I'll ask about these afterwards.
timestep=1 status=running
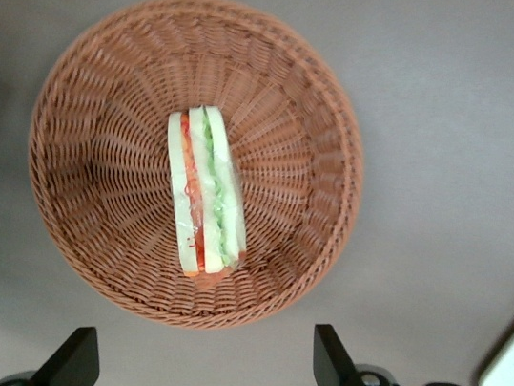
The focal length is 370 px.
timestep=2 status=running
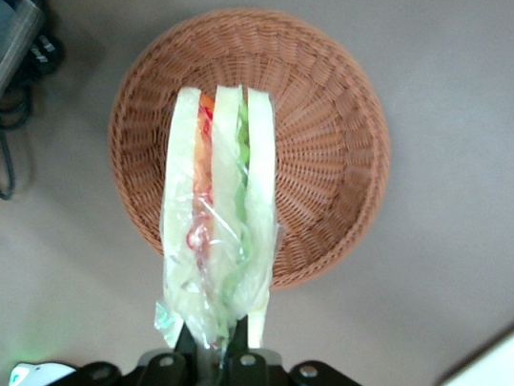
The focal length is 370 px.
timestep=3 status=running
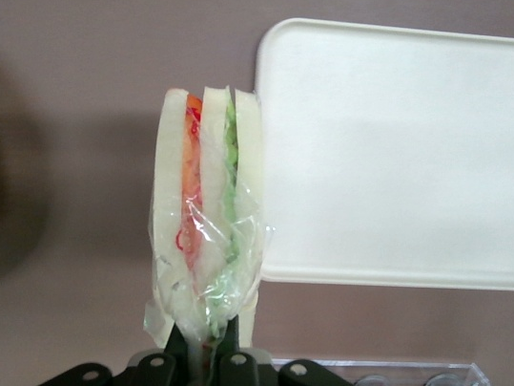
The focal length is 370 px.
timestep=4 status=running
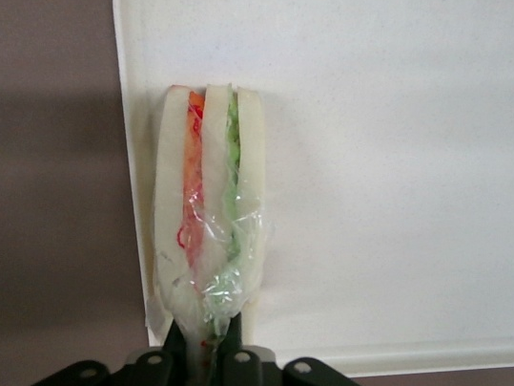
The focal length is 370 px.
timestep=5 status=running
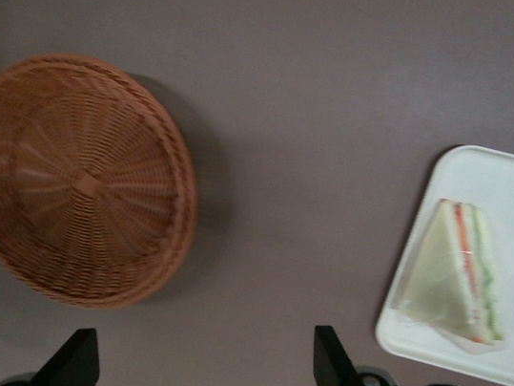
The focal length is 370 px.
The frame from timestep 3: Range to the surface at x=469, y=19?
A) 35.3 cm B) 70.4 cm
A) 35.3 cm

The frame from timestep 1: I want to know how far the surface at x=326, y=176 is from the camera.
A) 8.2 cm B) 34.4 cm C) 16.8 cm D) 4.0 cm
B) 34.4 cm

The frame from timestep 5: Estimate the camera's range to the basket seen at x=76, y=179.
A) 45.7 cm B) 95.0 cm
A) 45.7 cm

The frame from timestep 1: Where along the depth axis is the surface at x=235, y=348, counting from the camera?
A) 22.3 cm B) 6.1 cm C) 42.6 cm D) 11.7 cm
C) 42.6 cm

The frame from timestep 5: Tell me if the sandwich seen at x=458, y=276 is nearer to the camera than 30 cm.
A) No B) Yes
A) No

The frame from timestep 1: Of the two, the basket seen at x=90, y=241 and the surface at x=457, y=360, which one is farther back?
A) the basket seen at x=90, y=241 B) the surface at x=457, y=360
B) the surface at x=457, y=360

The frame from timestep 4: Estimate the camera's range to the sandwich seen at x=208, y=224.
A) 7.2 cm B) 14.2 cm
B) 14.2 cm

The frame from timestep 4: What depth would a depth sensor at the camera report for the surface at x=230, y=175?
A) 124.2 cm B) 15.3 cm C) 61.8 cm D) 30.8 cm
B) 15.3 cm

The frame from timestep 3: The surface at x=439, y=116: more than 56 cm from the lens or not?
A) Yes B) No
B) No

